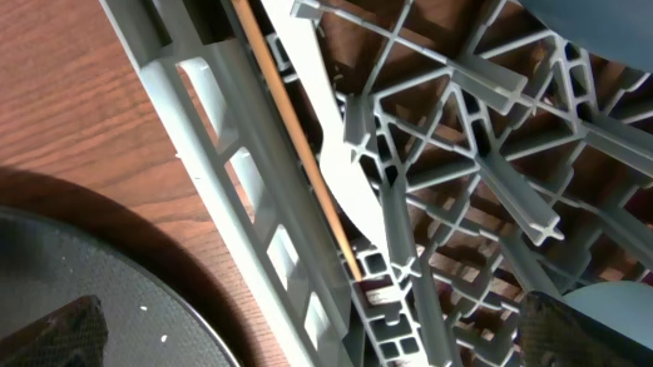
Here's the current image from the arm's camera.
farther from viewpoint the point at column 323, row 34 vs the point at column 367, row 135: The point at column 323, row 34
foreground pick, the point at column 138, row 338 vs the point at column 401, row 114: The point at column 401, row 114
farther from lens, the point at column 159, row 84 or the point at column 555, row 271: The point at column 555, row 271
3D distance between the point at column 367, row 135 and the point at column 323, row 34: 6.7cm
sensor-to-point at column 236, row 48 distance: 19.2cm
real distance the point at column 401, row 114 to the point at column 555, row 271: 12.2cm
